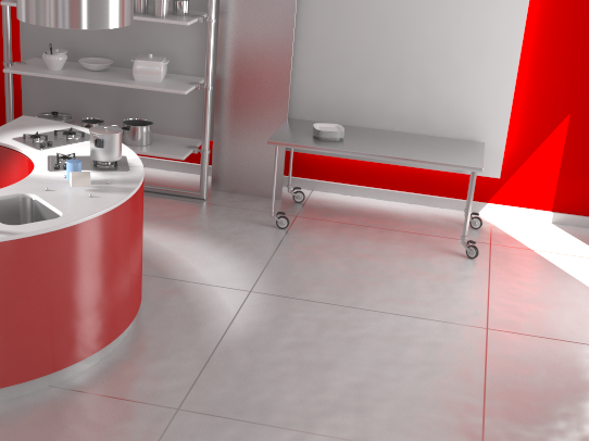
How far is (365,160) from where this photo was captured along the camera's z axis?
7.71 meters

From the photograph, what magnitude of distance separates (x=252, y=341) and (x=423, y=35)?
3.00 m

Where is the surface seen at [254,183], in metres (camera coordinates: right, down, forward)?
(-0.32, -0.31, 7.89)

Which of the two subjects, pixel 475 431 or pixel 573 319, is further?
pixel 573 319

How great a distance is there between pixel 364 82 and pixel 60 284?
11.7 feet

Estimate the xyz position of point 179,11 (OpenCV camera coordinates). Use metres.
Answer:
(-0.86, -1.57, 7.27)

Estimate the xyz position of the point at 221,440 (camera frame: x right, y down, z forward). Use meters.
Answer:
(-0.35, 1.05, 4.54)

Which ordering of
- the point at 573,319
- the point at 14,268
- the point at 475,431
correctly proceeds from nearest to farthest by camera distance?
1. the point at 14,268
2. the point at 475,431
3. the point at 573,319

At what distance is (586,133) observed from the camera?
759 cm

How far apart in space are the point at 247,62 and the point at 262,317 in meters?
2.53

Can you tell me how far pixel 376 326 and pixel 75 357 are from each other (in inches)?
73.2

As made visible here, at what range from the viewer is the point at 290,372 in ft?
17.1

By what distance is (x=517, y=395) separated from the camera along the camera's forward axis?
17.0 feet

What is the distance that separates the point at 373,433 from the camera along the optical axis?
4.71 metres

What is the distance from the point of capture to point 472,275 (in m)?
6.70

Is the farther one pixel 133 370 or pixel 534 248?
pixel 534 248

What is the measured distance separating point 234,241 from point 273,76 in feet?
4.73

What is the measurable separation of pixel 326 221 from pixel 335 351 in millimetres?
2149

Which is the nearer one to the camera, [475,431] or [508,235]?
[475,431]

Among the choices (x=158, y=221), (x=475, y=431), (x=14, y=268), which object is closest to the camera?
(x=14, y=268)

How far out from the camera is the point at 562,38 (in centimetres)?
740

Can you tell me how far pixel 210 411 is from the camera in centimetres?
478

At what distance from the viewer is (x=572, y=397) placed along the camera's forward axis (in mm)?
5204
